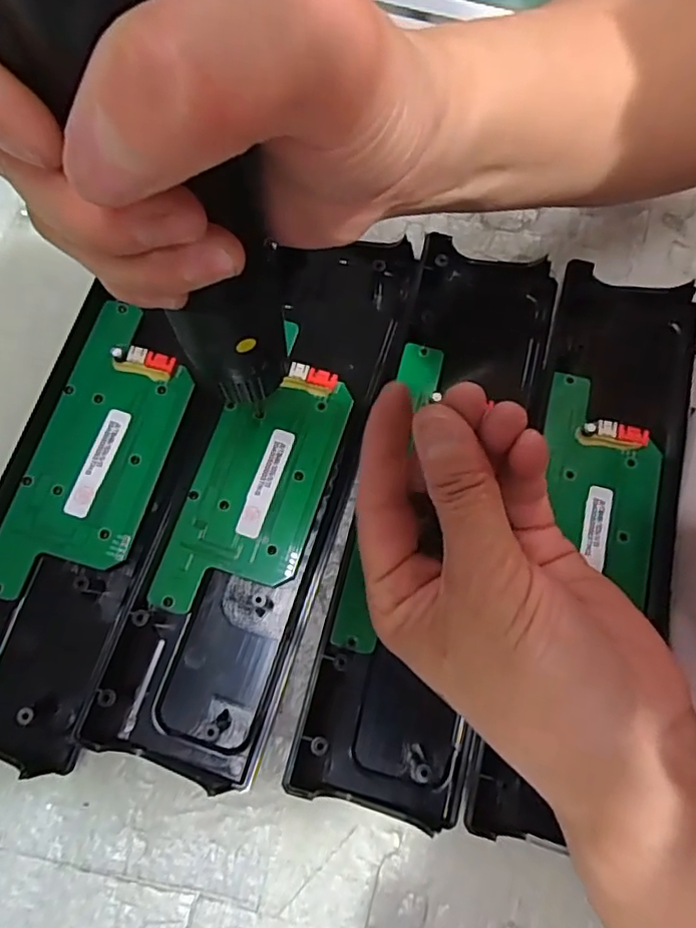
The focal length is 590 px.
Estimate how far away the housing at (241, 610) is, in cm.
26.0
